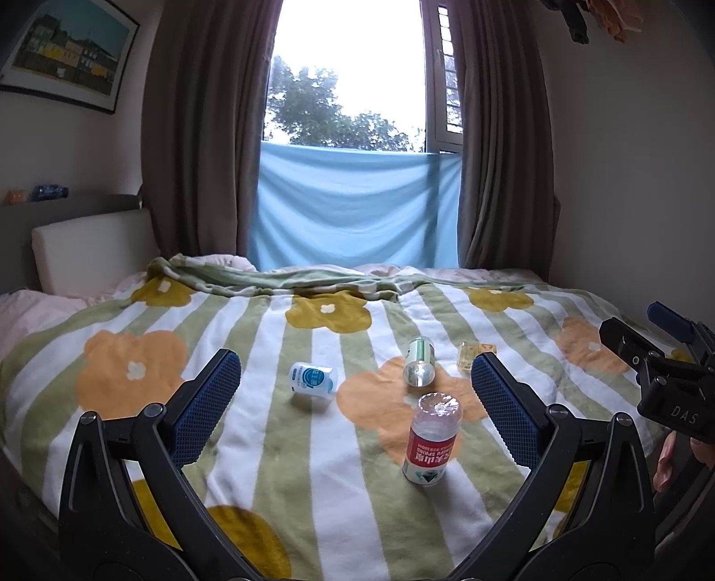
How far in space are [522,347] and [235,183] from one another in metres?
1.19

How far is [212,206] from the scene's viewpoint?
1.00m

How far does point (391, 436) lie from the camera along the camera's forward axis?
1.201 ft

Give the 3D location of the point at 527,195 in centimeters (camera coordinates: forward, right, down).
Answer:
(122.4, 90.9, -42.2)

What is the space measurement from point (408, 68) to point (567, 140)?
3.059 feet

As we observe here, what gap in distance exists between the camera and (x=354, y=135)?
1.25m

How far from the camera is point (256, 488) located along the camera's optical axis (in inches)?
9.78

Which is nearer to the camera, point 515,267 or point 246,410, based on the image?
point 246,410

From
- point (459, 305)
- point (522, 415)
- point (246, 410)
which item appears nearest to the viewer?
point (522, 415)

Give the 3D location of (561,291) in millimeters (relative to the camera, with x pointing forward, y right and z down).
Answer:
(836, 776, 60)

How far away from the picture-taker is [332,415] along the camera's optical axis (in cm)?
40.9

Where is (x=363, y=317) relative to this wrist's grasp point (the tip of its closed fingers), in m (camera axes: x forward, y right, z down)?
(0.624, 0.018, 0.081)

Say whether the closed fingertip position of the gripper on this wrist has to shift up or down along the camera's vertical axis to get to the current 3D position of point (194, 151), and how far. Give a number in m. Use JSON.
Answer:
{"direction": "up", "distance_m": 0.570}

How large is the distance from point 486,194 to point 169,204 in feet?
4.80

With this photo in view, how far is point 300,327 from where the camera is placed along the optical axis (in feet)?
2.24

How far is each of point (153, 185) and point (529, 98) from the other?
1946 millimetres

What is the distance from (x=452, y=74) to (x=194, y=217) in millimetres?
1519

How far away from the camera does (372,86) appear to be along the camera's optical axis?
3.893 feet

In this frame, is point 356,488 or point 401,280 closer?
point 356,488

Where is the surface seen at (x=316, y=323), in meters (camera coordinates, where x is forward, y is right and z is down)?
(0.711, -0.106, 0.126)

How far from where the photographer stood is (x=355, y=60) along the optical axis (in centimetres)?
112.6

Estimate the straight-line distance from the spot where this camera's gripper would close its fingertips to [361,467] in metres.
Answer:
0.28

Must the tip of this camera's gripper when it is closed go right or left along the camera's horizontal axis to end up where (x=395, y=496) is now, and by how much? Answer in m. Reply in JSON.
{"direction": "right", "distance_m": 0.048}

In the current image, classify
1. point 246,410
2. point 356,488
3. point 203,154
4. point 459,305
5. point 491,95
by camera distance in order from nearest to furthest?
1. point 356,488
2. point 246,410
3. point 459,305
4. point 203,154
5. point 491,95

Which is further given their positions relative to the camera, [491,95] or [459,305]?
[491,95]

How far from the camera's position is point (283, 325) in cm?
67.9

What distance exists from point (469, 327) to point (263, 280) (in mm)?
653
